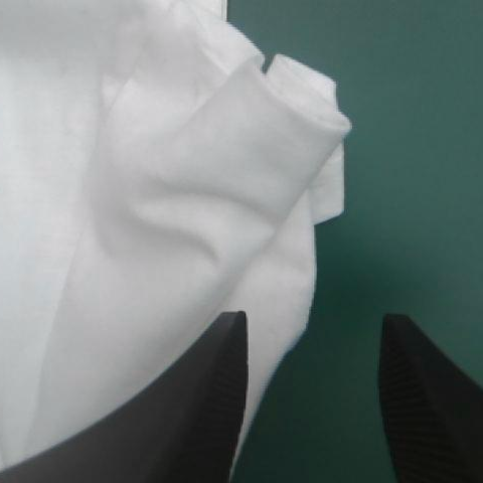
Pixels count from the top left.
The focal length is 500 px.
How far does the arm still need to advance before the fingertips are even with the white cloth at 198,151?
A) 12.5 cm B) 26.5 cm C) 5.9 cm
C) 5.9 cm
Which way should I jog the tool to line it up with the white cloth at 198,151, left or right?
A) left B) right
A) left
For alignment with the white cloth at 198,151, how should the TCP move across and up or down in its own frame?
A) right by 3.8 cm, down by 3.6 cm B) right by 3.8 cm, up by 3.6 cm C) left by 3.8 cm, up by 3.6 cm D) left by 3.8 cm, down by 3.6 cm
C) left by 3.8 cm, up by 3.6 cm
